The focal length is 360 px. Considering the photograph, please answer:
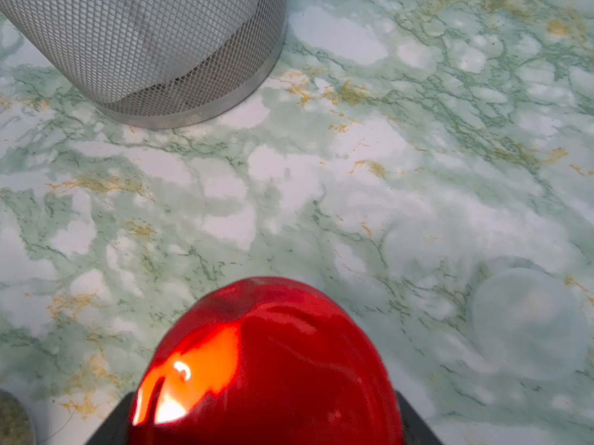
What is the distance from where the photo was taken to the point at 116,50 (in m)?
0.18

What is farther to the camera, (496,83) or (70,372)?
(496,83)

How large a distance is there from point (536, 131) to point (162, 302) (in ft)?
0.91

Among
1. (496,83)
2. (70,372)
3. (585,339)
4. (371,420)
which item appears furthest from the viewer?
(496,83)

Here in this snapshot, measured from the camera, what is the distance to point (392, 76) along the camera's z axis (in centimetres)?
28.6

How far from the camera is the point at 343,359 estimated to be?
0.09m

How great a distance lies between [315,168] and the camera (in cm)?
25.9

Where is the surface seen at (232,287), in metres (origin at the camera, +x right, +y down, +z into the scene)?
(-0.017, 0.016, 0.095)

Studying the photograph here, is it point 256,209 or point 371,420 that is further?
point 256,209

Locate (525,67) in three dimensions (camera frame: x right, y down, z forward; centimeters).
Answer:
(16.8, -10.9, 29.2)

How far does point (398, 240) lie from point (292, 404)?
6.99 inches

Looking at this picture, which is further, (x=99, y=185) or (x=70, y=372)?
(x=99, y=185)

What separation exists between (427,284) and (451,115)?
0.12 metres

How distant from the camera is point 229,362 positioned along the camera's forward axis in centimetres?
8.4

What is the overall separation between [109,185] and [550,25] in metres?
0.36

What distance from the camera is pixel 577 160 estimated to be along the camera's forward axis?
26.9 cm

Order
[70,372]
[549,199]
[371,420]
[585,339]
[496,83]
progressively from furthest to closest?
[496,83] → [549,199] → [585,339] → [70,372] → [371,420]

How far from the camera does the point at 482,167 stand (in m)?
0.26

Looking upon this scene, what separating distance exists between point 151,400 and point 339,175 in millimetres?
200

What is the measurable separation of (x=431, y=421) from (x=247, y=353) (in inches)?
6.75

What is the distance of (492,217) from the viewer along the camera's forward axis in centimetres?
25.4

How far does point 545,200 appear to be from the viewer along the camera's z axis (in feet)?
0.85

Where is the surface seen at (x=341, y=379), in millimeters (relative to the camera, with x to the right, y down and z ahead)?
(9, 33, 85)
